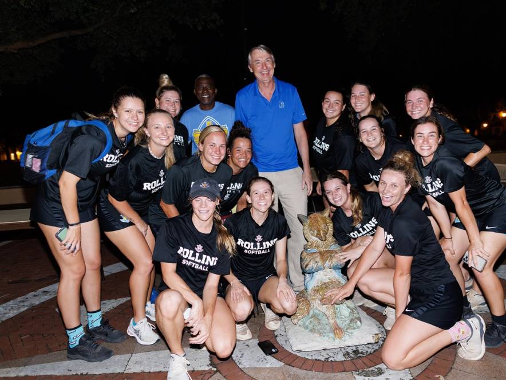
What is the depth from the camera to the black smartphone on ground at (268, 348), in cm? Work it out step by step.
Edges: (261, 341), (273, 354)
Actual size across the view: about 17.9 cm
Size in the image = sqrt((273 - 261)^2 + (354 - 341)^2) = 18 px
Focal length: about 400 px
Depth = focal length * actual size / size in the image = 400 * 17.9 / 18 = 397.8 cm
